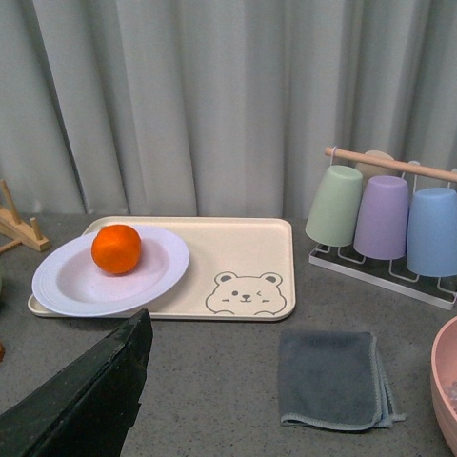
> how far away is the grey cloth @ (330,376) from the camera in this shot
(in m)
Somewhere near 0.436 metres.
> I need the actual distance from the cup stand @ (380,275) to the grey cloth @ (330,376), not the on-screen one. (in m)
0.221 metres or so.
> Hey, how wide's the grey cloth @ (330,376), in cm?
About 12.4 centimetres, judging by the image.
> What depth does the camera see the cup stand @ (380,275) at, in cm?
I'd say 60.3 centimetres.
